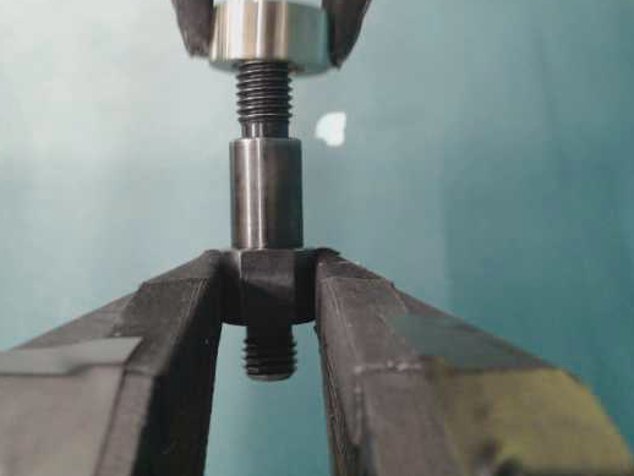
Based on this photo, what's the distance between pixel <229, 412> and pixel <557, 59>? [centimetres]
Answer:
17.3 centimetres
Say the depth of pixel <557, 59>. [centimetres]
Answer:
29.5 centimetres
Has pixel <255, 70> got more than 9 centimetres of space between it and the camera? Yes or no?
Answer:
yes
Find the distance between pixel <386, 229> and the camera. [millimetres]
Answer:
280 millimetres
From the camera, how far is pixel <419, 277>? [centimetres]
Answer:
27.6 centimetres
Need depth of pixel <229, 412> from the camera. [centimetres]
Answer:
26.8 centimetres
